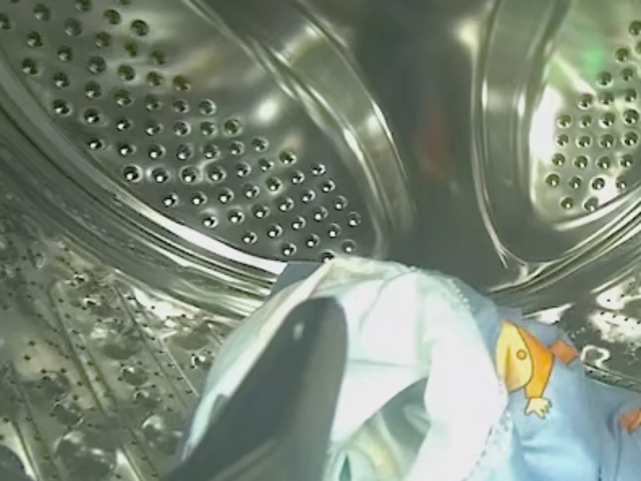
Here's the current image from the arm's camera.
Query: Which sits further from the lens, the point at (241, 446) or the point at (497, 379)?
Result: the point at (497, 379)
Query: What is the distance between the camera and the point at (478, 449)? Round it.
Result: 7 in
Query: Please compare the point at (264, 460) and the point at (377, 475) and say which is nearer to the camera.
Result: the point at (264, 460)
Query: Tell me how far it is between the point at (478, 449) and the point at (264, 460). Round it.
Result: 4 in
